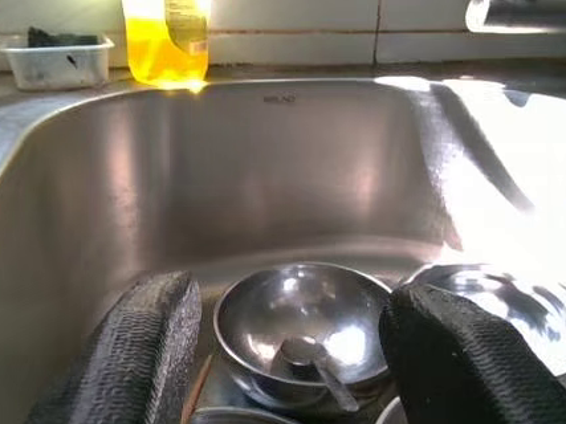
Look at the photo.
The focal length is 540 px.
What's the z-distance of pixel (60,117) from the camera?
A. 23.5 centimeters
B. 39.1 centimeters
B.
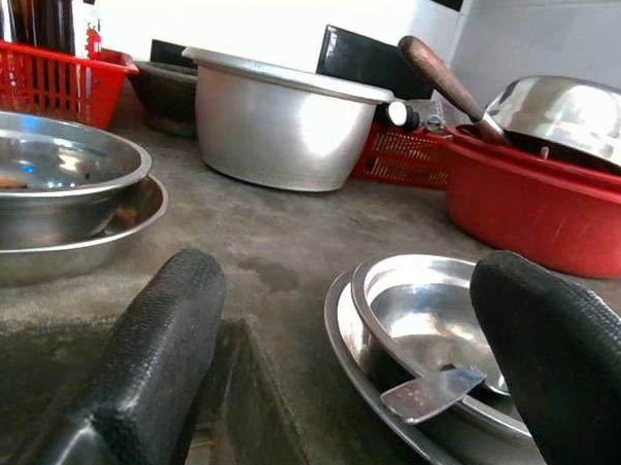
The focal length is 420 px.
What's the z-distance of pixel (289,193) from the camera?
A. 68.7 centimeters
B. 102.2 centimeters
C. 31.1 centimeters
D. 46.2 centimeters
D.
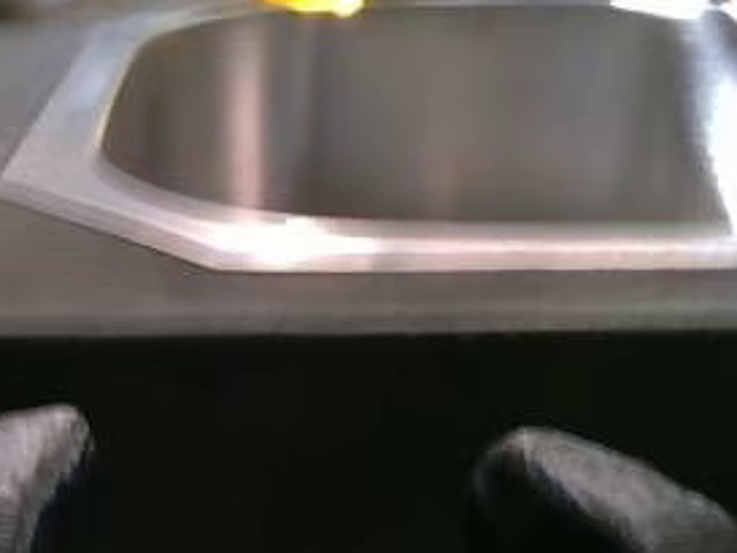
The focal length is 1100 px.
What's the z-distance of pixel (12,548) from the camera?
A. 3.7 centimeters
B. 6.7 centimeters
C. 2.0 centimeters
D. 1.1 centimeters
B.
